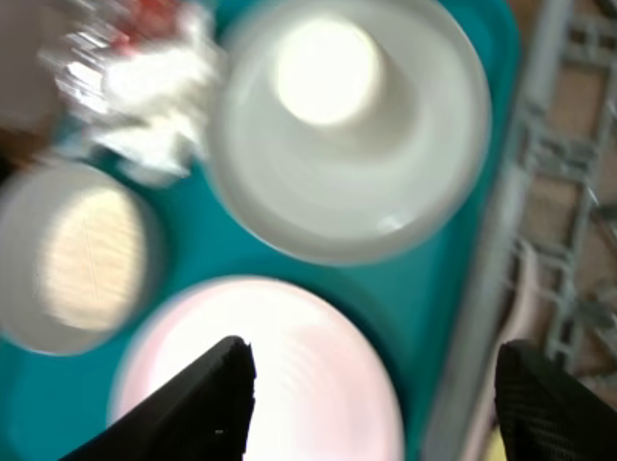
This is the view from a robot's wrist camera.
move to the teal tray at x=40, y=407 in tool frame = left: 23.9 cm / down: 22.3 cm / forward: 18.1 cm
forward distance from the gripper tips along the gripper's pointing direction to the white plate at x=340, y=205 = 22.0 cm
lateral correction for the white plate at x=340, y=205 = left
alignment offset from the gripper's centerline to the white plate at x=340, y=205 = left: 2.2 cm / down: 7.8 cm
